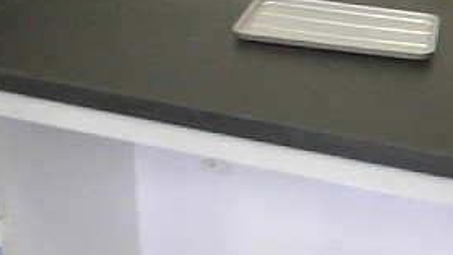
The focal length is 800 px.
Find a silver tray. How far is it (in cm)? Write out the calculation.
Position in the image: (294, 21)
Edges: (242, 14), (435, 38)
Apparent size = sqrt((435 - 242)**2 + (38 - 14)**2) = 194 px
True size ~ 23.8 cm
Depth = focal length * true size / apparent size = 800 * 23.8 / 194 = 98.1 cm
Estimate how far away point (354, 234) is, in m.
1.274
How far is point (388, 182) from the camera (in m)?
0.778
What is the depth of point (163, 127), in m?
0.813
